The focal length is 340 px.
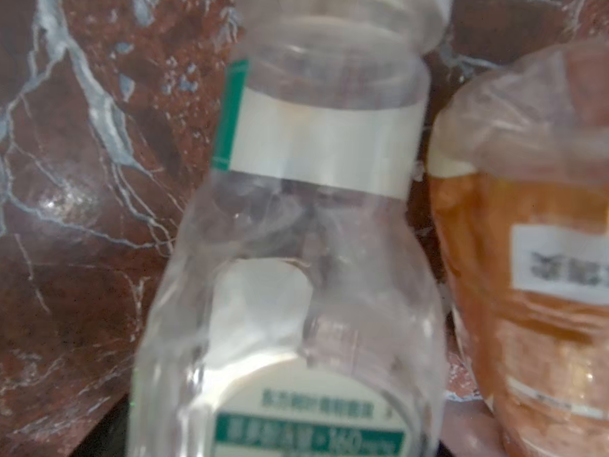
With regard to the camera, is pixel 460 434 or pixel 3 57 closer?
pixel 3 57

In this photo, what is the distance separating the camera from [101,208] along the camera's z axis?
0.286 ft

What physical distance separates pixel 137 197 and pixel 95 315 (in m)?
0.04

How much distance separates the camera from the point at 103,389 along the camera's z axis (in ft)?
0.34

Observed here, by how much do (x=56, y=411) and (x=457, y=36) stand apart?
0.16 meters

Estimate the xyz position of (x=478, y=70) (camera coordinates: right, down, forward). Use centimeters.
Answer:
(5.0, -4.4, 10.8)

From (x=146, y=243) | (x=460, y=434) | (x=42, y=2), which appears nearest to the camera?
(x=42, y=2)

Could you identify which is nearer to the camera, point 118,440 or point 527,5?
point 118,440

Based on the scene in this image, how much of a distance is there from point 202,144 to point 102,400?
0.08 m

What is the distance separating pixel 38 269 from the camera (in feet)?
0.28

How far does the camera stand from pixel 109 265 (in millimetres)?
92

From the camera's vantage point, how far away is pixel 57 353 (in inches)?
3.76

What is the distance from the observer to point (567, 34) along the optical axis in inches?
4.46

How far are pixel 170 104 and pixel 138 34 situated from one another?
17 mm

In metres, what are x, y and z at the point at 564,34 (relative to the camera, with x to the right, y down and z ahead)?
(0.077, -0.055, 0.113)

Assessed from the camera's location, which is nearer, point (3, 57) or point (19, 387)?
point (3, 57)

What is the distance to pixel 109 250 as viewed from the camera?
0.09 m

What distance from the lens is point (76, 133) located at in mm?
80

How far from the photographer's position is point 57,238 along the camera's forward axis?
8.6 cm

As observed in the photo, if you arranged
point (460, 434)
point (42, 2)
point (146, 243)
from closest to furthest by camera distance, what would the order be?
point (42, 2) < point (146, 243) < point (460, 434)

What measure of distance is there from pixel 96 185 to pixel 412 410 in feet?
0.29

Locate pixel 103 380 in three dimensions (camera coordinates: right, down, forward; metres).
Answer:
(-0.064, 0.045, 0.103)

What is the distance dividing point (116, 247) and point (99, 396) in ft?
0.16
